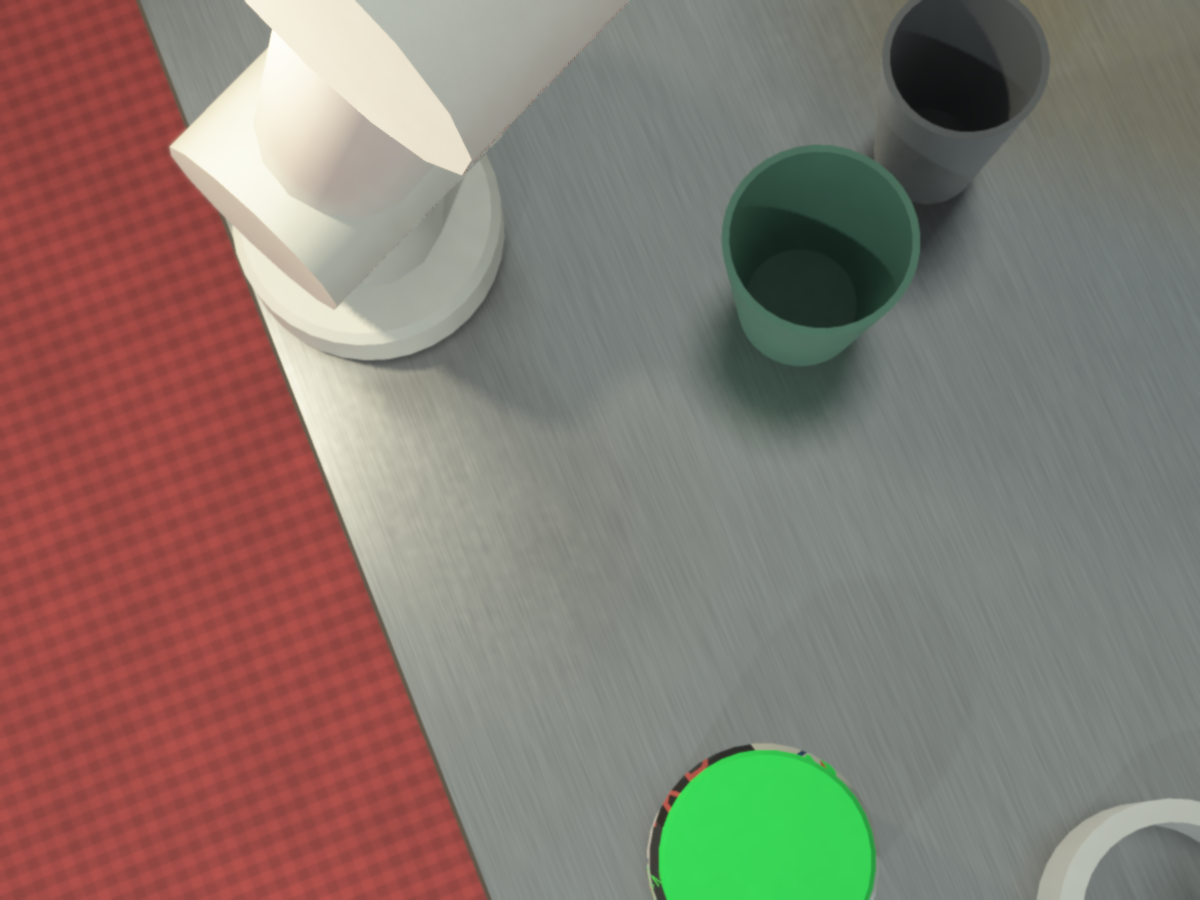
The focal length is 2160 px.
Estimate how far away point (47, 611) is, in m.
1.643
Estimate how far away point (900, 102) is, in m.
0.844
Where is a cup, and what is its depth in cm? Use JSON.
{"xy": [955, 90], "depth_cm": 93.6}
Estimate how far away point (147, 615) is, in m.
1.641
